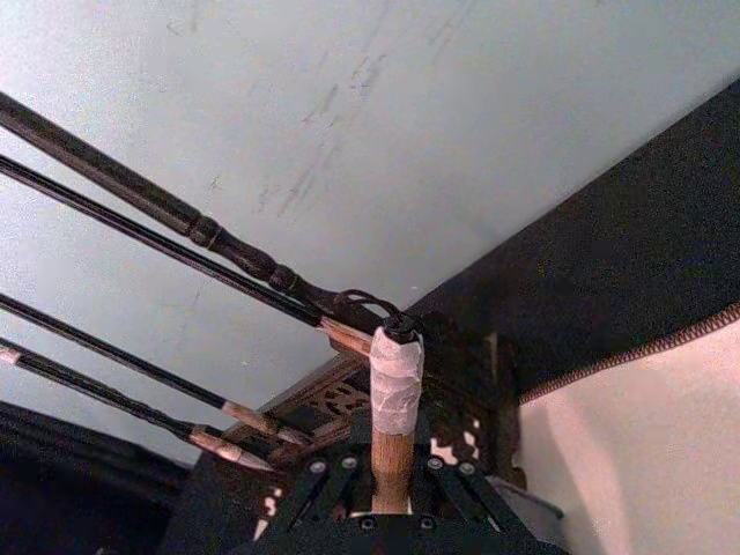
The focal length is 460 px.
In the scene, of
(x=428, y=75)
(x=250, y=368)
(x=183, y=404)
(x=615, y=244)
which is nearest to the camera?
(x=615, y=244)

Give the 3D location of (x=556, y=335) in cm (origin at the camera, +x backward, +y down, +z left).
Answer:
(-27.5, 3.5, -11.5)

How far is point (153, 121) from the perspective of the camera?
1.166 feet

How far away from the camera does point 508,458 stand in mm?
243

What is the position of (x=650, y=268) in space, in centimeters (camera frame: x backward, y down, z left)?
(-24.2, -0.5, -15.2)

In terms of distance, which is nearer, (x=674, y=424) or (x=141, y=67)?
(x=674, y=424)

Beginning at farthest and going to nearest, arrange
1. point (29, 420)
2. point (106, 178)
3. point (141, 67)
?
point (29, 420)
point (141, 67)
point (106, 178)

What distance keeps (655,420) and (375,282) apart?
28.7 centimetres

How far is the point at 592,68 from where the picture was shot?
274mm

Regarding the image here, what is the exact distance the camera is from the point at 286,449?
37.5 centimetres

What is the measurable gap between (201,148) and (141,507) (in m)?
0.898

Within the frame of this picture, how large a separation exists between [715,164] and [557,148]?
0.097 meters

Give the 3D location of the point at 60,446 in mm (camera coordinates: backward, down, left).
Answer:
(-910, 341, 619)

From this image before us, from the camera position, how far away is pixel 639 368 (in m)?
0.217

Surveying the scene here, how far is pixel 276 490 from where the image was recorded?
407 mm

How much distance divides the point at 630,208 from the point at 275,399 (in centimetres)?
26.3

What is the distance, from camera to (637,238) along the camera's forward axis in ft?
0.850

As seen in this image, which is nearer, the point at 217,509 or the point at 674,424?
the point at 674,424

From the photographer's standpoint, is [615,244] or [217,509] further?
[217,509]

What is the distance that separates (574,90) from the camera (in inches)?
11.24

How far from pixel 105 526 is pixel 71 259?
26.80 inches

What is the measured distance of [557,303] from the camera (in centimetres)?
28.8

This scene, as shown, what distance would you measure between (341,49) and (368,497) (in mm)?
263
